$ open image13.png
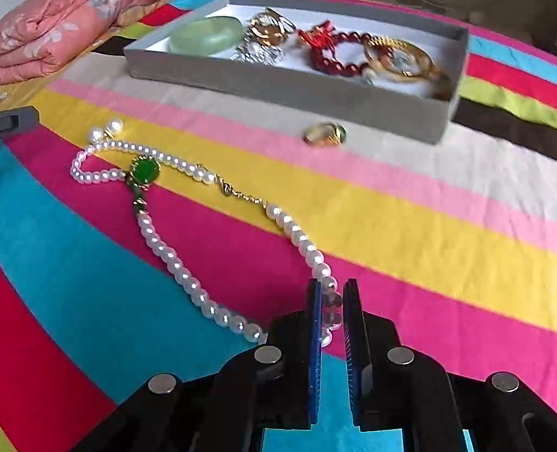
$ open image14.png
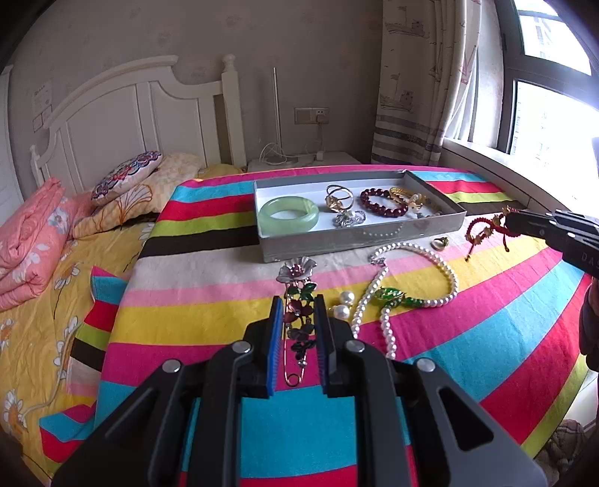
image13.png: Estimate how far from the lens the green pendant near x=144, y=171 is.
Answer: 19.4cm
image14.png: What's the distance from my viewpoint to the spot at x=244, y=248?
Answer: 27.0cm
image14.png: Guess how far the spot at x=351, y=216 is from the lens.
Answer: 29.4cm
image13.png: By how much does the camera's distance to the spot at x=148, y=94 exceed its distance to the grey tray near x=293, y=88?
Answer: 5.5cm
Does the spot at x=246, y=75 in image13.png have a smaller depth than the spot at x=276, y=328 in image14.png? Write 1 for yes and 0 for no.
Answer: 0
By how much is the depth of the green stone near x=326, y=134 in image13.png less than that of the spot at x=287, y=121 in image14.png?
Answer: 83.1cm
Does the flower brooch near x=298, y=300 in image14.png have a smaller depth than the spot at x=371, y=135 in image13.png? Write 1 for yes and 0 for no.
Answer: 1
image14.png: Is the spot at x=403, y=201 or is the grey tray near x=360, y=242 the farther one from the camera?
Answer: the spot at x=403, y=201
